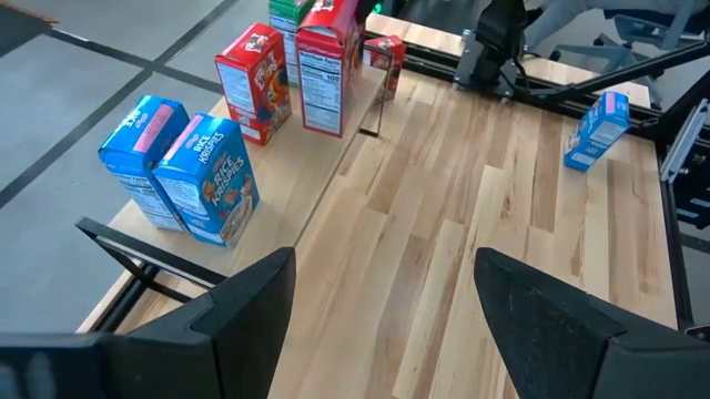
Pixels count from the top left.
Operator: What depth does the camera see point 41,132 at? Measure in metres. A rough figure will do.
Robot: 1.68m.
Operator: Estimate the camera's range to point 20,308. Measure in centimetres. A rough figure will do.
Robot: 125cm.
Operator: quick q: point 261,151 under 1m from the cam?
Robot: Yes.
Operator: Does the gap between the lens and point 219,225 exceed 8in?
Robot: Yes.
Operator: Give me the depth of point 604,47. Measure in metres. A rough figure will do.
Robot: 2.19m.
